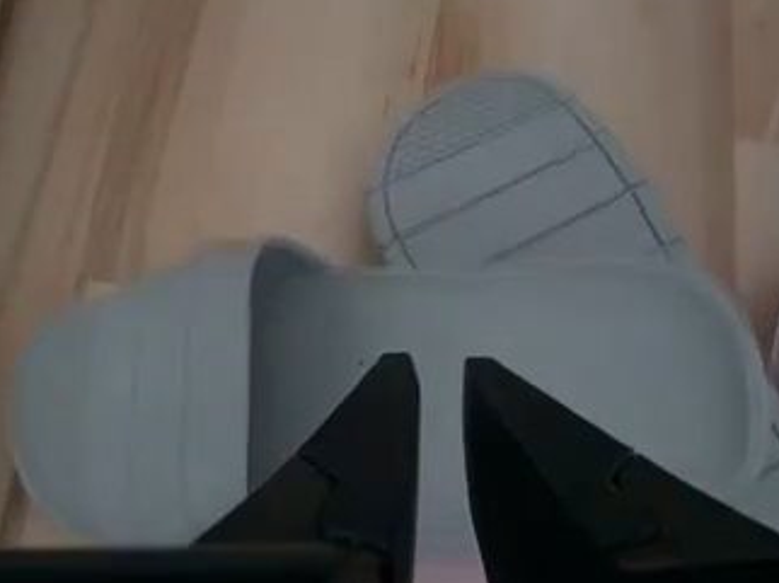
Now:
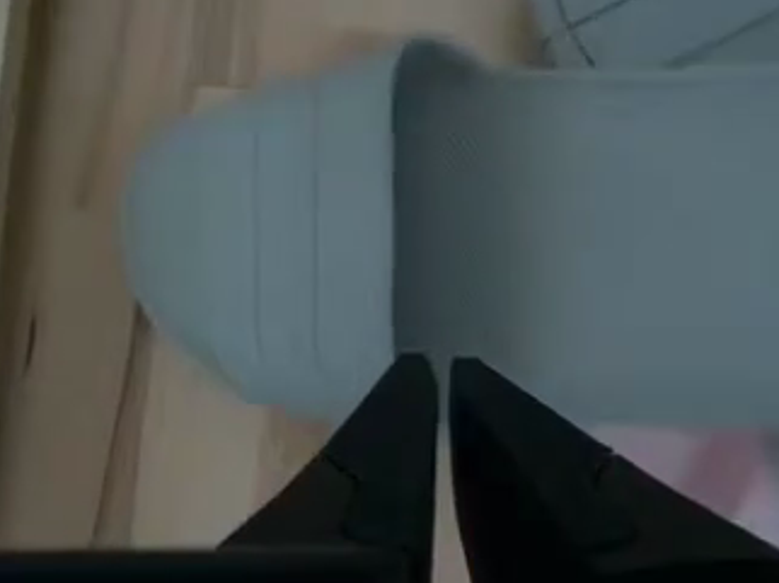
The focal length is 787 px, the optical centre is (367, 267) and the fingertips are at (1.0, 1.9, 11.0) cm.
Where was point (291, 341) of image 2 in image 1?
[158, 487]
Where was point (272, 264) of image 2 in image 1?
[147, 424]
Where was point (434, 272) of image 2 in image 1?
[282, 426]
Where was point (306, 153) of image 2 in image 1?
[180, 328]
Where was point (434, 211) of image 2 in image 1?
[282, 375]
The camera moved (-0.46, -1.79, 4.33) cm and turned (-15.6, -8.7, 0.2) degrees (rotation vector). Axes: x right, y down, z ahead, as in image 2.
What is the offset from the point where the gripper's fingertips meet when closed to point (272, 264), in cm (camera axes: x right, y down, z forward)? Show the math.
Match in image 1: (147, 424)
Lens distortion: small
With the camera's turn undone = (147, 424) rotated by (15.6, 8.7, -0.2) degrees = (275, 206)
Disparity in y = 206 − 264 = -58 px
Pixels from centre = 206 − 267 = -61 px
Depth = (focal length × move down − pixels from centre × move ahead) / disparity = (787 × (-1.79) − (-61) × 4.33) / (-58) = (-1408.73 − (-264.13)) / (-58) = -1144.6 / (-58) = 19.7 cm
Right of the camera = (x − centre x) × depth / focal length = (272 − 367) × 19.7 / 787 = -2.4 cm
Down from the camera = (y − centre y) × depth / focal length = (264 − 267) × 19.7 / 787 = -0.1 cm
Offset = (right, down, depth) − fingertips = (-2.4, -0.1, 19.7) − (1.0, 1.9, 11.0) = (-3.4, -2.0, 8.7) cm
Between the fingers? no
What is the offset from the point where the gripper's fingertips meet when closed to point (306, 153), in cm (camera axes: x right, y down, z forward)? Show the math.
Match in image 1: (180, 328)
Lens distortion: small
With the camera's turn undone = (180, 328) rotated by (15.6, 8.7, -0.2) degrees = (301, 113)
Disparity in y = 113 − 153 = -40 px
Pixels from centre = 113 − 267 = -154 px
Depth = (focal length × move down − pixels from centre × move ahead) / disparity = (787 × (-1.79) − (-154) × 4.33) / (-40) = (-1408.73 − (-666.82)) / (-40) = -741.91 / (-40) = 18.5 cm
Right of the camera = (x − centre x) × depth / focal length = (306 − 367) × 18.5 / 787 = -1.4 cm
Down from the camera = (y − centre y) × depth / focal length = (153 − 267) × 18.5 / 787 = -2.7 cm
Offset = (right, down, depth) − fingertips = (-1.4, -2.7, 18.5) − (1.0, 1.9, 11.0) = (-2.4, -4.6, 7.5) cm
Between the fingers? no
